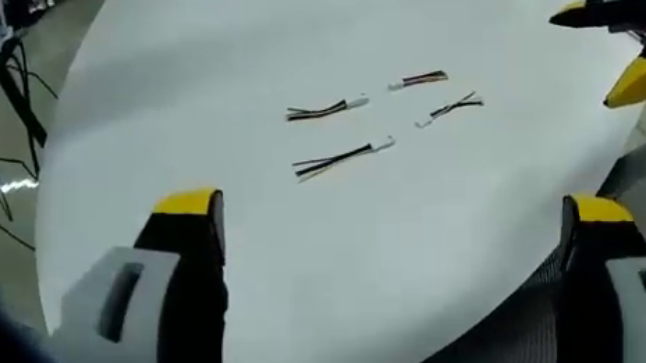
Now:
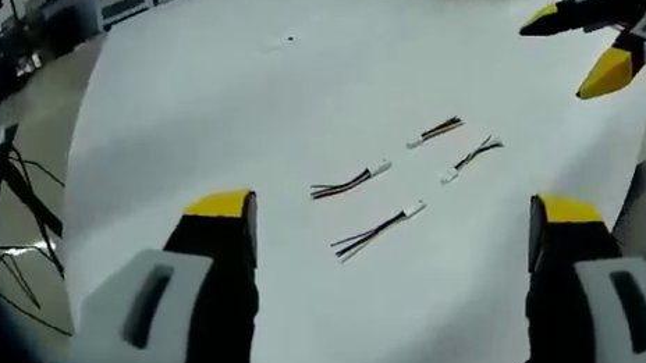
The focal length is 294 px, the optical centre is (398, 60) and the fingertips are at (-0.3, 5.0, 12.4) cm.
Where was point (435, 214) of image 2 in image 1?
[402, 152]
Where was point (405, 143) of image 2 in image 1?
[387, 85]
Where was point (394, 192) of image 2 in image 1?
[367, 126]
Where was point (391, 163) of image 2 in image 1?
[369, 100]
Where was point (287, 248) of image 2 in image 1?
[252, 161]
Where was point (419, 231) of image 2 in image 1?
[384, 164]
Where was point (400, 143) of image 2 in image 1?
[382, 85]
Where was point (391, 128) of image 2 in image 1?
[376, 70]
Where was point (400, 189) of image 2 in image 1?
[373, 124]
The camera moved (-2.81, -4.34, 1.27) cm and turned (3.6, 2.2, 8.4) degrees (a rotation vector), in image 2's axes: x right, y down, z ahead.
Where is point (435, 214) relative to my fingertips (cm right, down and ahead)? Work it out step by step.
Match in image 1: (402, 152)
Lens distortion: too large to triangulate
Depth ≈ 25.6 cm
Right of the camera ≈ 3.5 cm
Down from the camera ≈ 15.0 cm
From the fingertips = (right, down, depth) − fingertips = (3.5, 15.0, 25.6) − (-0.3, 5.0, 12.4) = (3.8, 10.0, 13.2) cm
Between the fingers? no
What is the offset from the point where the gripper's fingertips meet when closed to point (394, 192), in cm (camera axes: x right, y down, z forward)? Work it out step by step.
Match in image 1: (367, 126)
Lens distortion: too large to triangulate
Depth ≈ 27.9 cm
Right of the camera ≈ -0.4 cm
Down from the camera ≈ 13.5 cm
From the fingertips = (right, down, depth) − fingertips = (-0.4, 13.5, 27.9) − (-0.3, 5.0, 12.4) = (-0.1, 8.5, 15.5) cm
Between the fingers? no
